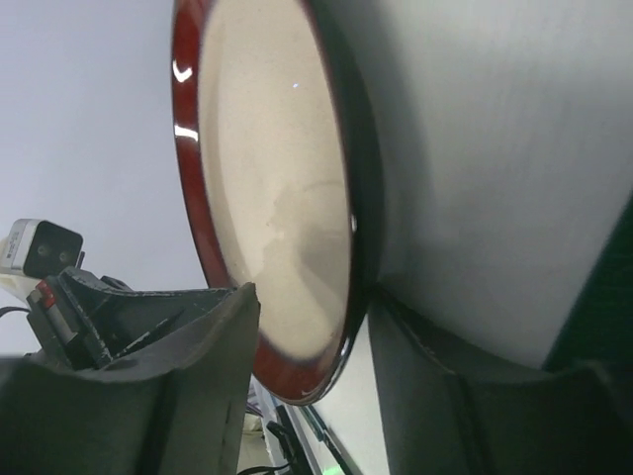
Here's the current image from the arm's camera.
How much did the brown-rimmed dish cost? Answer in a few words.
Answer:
Can't tell from the photo.
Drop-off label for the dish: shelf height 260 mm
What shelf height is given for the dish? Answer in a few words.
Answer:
260 mm
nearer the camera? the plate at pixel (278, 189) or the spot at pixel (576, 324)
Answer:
spot at pixel (576, 324)
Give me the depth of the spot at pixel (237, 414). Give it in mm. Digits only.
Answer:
108
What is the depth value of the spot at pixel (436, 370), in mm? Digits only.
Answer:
67
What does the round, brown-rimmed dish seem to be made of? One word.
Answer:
Ceramic
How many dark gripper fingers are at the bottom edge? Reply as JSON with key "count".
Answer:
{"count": 2}
